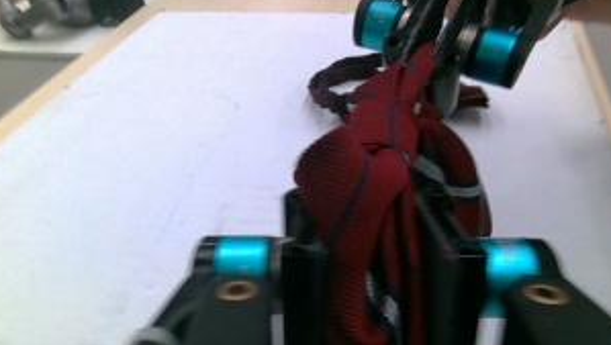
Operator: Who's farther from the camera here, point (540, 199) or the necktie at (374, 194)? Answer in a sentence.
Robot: Comparing how far point (540, 199) and the necktie at (374, 194) are from the camera, the farther is point (540, 199).
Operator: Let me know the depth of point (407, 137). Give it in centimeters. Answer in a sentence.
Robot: The distance between the lens and point (407, 137) is 9.7 cm.
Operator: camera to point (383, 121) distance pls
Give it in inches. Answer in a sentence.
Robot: The estimated depth of point (383, 121) from the camera is 3.9 in.
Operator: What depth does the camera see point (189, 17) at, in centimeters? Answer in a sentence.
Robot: Seen from the camera, point (189, 17) lies at a depth of 58.5 cm.
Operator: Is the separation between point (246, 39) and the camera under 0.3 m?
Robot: no
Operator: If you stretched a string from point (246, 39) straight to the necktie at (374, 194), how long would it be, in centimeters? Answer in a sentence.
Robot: A straight line from point (246, 39) to the necktie at (374, 194) would be 46.7 cm long.
